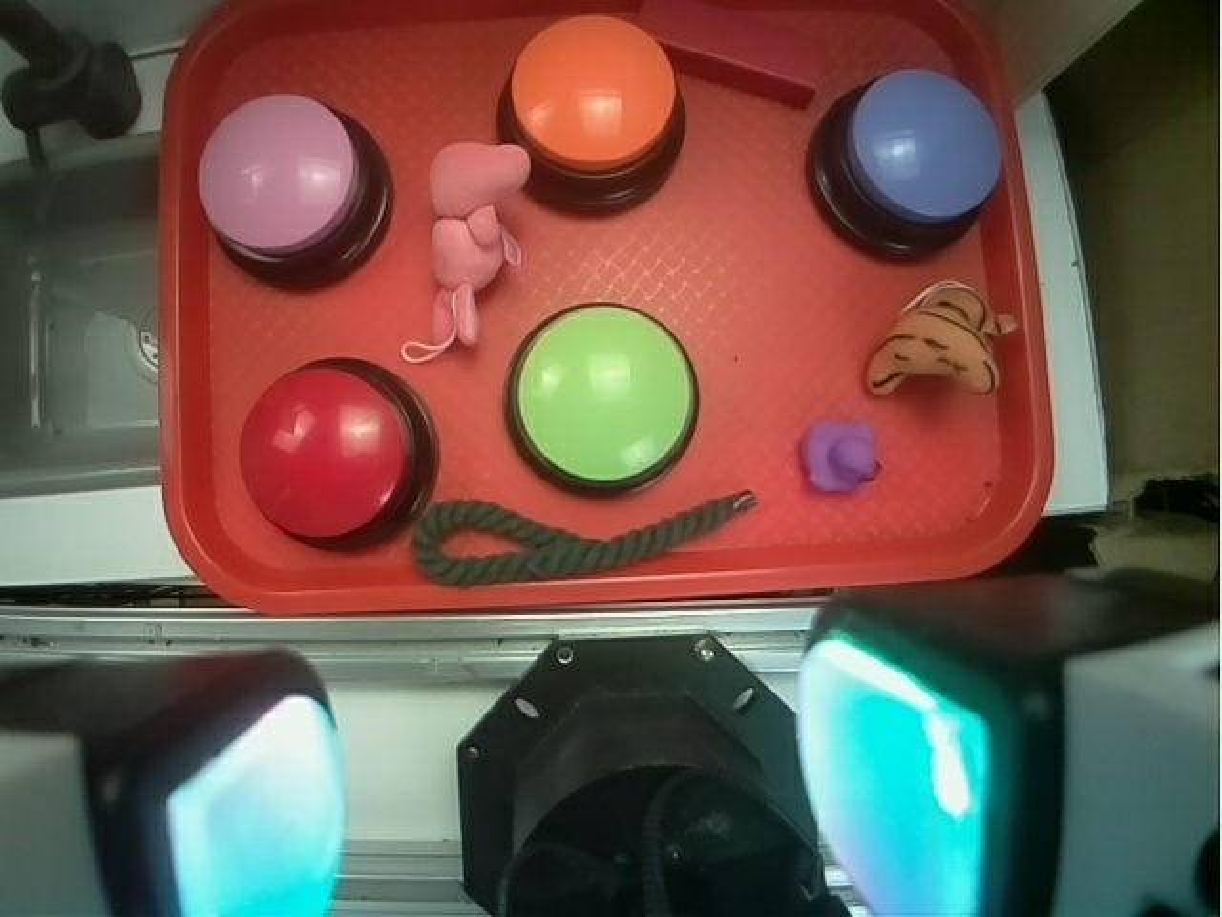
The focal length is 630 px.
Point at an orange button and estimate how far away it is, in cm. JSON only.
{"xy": [592, 77], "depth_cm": 26.0}
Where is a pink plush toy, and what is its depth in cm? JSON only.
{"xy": [472, 176], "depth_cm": 25.0}
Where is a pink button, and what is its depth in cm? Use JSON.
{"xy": [277, 167], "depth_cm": 26.2}
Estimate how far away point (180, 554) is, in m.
0.280
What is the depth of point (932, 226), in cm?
27.5
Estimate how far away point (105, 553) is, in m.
0.296
